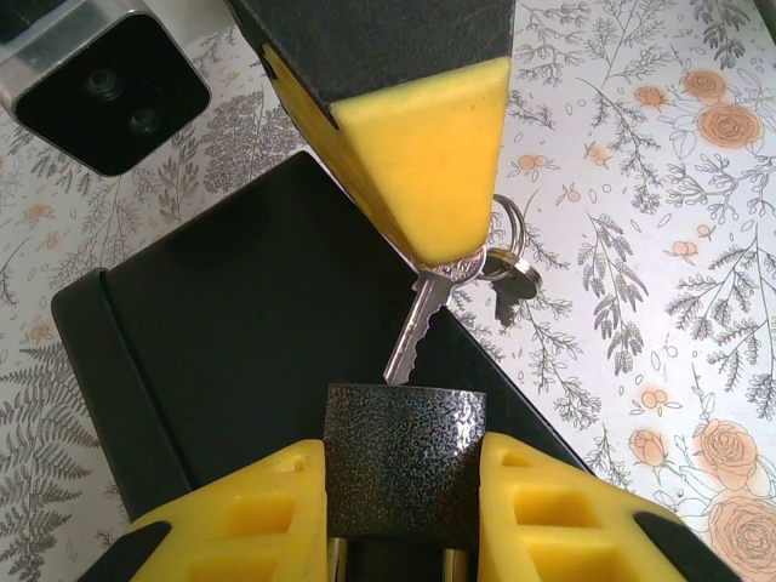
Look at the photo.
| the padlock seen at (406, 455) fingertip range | 0.9 centimetres |
